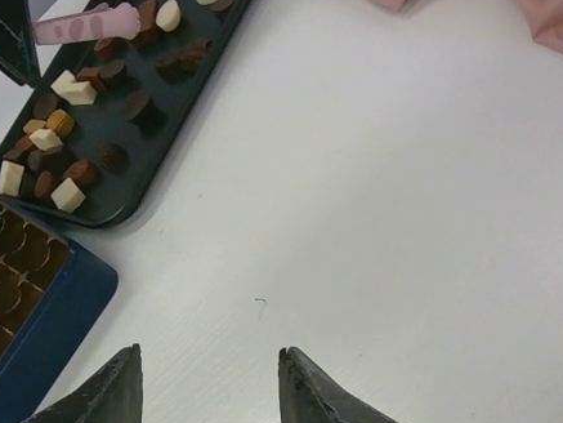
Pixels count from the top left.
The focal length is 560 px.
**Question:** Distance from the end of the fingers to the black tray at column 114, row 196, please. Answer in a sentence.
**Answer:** I'd put it at 40.7 cm.

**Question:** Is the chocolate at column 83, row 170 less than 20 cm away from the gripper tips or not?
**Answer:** No.

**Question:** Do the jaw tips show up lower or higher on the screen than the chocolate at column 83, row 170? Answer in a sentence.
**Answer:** In the photo, the jaw tips appear lower than the chocolate at column 83, row 170.

